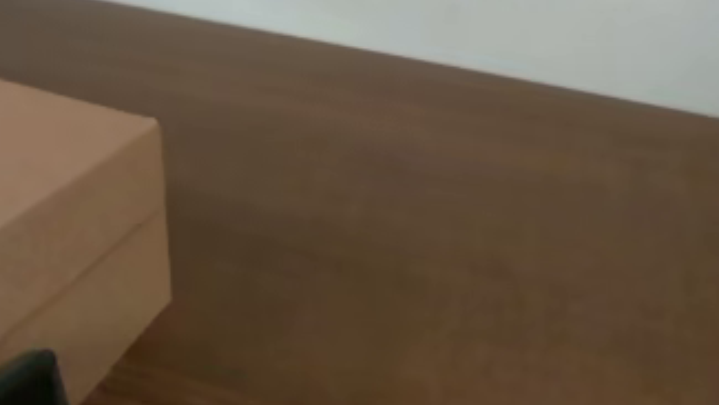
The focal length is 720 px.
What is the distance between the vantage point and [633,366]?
1.124ft

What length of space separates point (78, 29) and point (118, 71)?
0.302 ft

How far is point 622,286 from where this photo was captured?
1.278 feet

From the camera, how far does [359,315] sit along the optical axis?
35.8 centimetres

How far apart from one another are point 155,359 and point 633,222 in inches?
11.35

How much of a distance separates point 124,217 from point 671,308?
0.905ft

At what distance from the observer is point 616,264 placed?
0.406 metres

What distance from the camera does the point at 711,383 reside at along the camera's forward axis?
336 millimetres

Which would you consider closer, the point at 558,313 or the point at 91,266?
the point at 91,266

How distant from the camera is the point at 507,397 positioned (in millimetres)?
323

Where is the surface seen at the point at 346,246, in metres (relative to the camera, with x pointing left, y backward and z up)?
(0.006, -0.401, -0.024)

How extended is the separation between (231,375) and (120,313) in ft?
0.175

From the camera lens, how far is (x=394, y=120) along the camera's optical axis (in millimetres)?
527

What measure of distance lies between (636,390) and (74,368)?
24.0 cm

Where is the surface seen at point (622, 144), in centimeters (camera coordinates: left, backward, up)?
(-19.8, -52.4, 4.3)

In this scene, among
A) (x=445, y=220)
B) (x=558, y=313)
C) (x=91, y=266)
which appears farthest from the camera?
(x=445, y=220)

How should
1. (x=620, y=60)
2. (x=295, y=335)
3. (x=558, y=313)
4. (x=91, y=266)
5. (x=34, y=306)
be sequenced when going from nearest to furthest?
(x=34, y=306)
(x=91, y=266)
(x=295, y=335)
(x=558, y=313)
(x=620, y=60)

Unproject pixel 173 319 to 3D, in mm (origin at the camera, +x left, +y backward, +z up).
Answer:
(85, -348, -53)

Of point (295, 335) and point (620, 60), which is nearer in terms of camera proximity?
point (295, 335)

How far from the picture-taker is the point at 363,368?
33.1cm

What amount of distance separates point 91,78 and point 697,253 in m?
0.436

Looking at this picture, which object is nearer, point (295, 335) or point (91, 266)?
point (91, 266)

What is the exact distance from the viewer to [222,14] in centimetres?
65.7
